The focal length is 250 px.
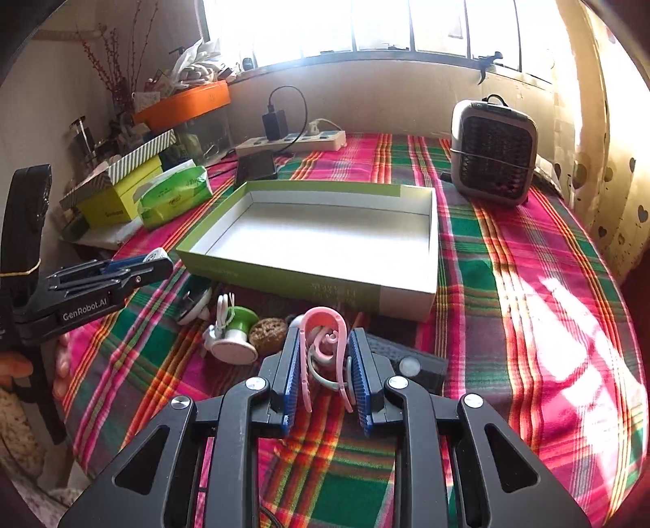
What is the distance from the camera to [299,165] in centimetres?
41.8

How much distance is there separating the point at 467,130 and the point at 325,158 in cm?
26.5

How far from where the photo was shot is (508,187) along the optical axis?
243 millimetres

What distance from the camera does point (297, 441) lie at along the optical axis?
12.8 centimetres

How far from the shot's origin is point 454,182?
29.7cm

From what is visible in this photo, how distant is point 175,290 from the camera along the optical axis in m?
0.24

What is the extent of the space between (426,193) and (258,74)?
0.61 meters

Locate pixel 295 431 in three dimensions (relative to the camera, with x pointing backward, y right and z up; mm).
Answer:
(-133, -17, -99)

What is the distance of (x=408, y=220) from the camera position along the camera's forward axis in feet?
0.86

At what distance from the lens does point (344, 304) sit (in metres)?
0.19

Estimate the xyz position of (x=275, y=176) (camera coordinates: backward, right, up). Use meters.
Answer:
(-0.393, -0.080, 0.161)

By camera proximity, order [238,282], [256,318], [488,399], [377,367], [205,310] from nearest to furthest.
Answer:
[377,367] < [488,399] < [256,318] < [205,310] < [238,282]

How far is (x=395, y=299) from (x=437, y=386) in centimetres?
6.6

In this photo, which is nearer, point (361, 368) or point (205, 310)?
point (361, 368)

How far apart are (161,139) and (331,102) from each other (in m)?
0.42

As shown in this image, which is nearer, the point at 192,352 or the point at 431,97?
the point at 192,352

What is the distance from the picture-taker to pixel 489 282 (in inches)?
7.52

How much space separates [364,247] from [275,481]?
0.692 ft

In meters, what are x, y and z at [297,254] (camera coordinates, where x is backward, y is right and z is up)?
(-0.248, -0.026, 0.019)

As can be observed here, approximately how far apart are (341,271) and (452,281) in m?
0.10

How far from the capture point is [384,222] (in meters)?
0.26

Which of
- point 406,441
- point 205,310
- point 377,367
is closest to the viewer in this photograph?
point 406,441

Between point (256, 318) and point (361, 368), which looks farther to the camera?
point (256, 318)
